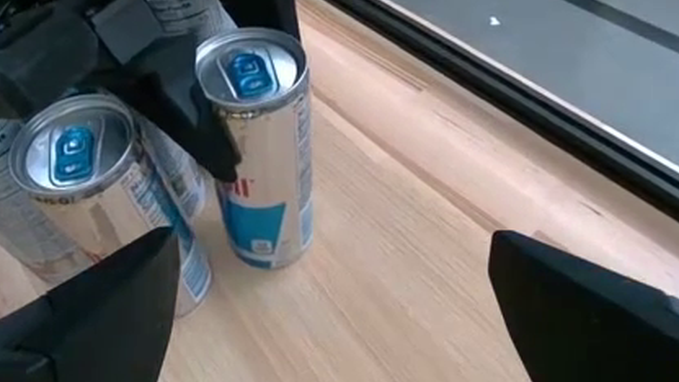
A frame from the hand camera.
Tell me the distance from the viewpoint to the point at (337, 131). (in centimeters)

43.3 cm

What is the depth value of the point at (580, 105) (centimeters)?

155.5 cm

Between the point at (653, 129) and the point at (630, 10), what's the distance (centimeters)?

51.6 cm

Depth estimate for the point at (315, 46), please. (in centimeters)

49.3 cm

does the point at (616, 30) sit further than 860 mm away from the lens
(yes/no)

Yes

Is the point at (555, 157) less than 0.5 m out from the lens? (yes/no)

Yes

